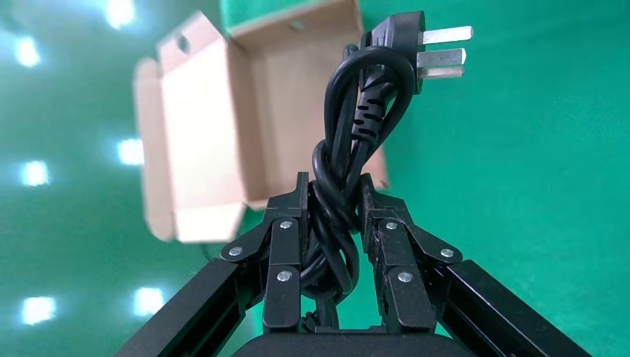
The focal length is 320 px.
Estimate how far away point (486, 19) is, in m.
0.396
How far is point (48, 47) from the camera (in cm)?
61.2
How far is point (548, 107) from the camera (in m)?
0.375
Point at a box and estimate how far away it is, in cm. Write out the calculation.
Pixel: (230, 91)
Edges: (244, 23), (260, 207)
Apparent span = √((260 − 244)² + (207 − 23)²) = 185 px
Real span ≈ 25.7 cm
Distance = focal length × real span ÷ apparent span = 320 × 25.7 ÷ 185 = 44.5 cm
